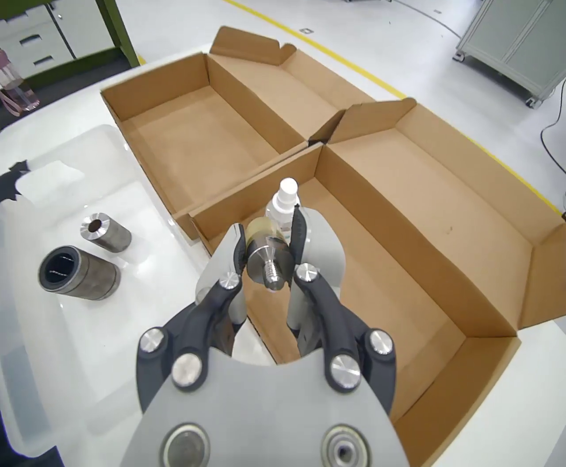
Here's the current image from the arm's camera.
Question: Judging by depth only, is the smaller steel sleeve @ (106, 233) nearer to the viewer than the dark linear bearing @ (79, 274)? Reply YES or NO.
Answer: NO

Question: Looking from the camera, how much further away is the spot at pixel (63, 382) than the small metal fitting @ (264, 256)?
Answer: Something like 11.0 centimeters.

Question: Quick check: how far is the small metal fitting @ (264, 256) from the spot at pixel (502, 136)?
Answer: Roughly 211.2 centimeters in a straight line.

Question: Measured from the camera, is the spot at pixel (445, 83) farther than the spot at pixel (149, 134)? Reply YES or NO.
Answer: YES

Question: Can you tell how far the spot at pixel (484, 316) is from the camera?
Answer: The spot at pixel (484, 316) sits about 21.8 centimeters away.

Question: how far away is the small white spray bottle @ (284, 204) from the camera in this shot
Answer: It's roughly 18.8 centimeters from the lens.

